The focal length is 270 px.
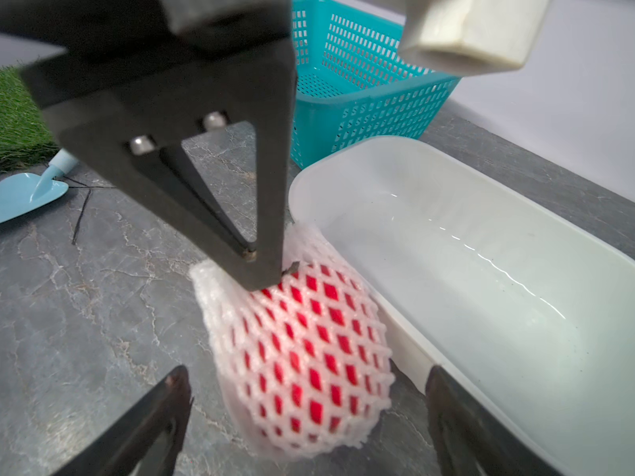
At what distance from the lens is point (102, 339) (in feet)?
0.62

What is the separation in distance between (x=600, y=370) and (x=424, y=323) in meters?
0.12

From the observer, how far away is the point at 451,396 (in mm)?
80

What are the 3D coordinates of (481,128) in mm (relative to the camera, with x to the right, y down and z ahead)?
(258, -162, 433)

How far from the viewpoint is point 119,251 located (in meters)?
0.23

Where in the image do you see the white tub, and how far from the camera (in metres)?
(500,287), 0.236 metres

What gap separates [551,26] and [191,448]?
1.839 ft

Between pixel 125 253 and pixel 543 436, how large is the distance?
1.102 ft

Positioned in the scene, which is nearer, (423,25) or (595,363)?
(423,25)

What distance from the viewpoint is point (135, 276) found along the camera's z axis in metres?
0.22

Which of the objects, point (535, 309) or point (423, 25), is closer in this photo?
point (423, 25)

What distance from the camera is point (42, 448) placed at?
0.15 meters

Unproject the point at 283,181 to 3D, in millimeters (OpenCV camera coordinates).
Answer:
(-9, -15, 74)

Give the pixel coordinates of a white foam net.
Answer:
(305, 346)

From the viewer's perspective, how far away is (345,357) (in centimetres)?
9.6

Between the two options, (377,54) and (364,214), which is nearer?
(364,214)

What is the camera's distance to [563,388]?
0.641 ft

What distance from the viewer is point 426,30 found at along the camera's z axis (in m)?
0.07

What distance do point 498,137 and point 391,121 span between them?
0.23 metres
